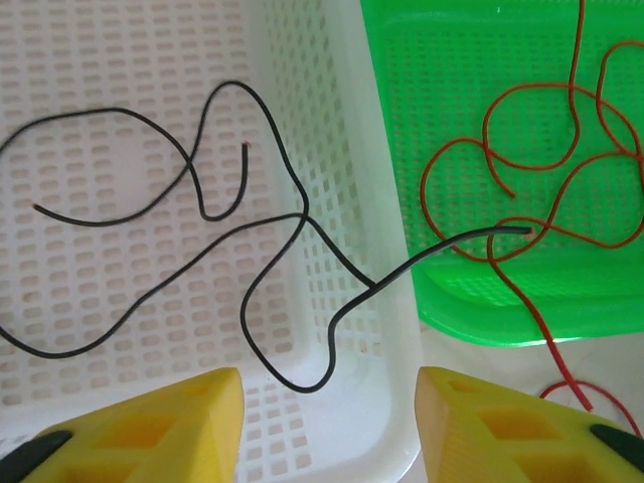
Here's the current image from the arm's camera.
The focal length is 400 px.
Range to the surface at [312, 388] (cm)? ~21.4 centimeters
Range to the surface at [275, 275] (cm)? ~25.3 centimeters
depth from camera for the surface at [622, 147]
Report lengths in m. ~0.299 meters
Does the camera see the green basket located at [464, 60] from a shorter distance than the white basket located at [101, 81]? no
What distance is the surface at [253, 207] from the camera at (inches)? ~10.1 inches
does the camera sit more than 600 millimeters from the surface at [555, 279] no
